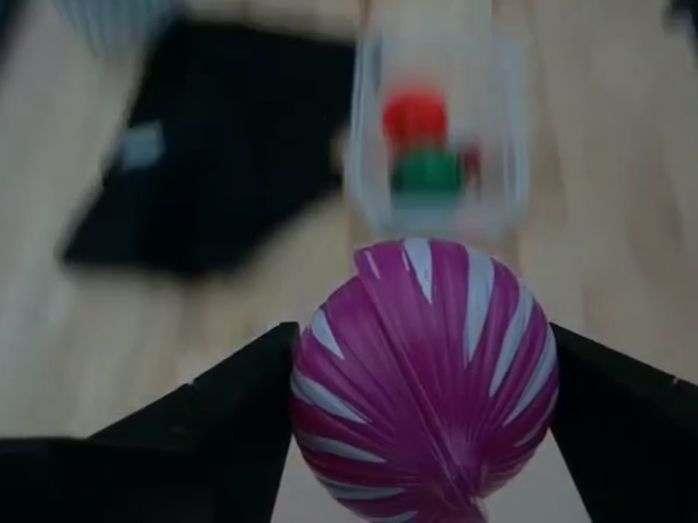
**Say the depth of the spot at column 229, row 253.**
37.7cm

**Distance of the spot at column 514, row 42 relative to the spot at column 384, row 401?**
48.4cm

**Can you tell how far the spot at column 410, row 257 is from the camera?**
8.2cm

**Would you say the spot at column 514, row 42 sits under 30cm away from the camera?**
no

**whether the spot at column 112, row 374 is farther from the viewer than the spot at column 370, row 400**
yes

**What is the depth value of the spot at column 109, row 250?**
38.0cm

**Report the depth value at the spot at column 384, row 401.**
7.2cm

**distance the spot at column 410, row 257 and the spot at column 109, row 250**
35.8cm

